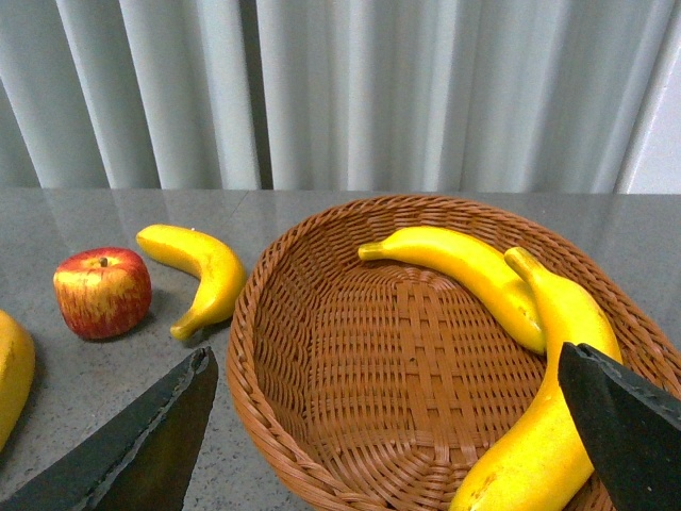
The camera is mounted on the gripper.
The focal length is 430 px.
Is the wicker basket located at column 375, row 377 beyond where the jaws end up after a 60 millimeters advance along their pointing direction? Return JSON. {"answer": true}
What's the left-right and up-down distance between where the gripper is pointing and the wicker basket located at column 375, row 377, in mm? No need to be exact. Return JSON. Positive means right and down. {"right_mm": 15, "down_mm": 145}
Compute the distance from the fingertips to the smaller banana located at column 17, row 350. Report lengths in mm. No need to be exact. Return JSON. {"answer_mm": 296}
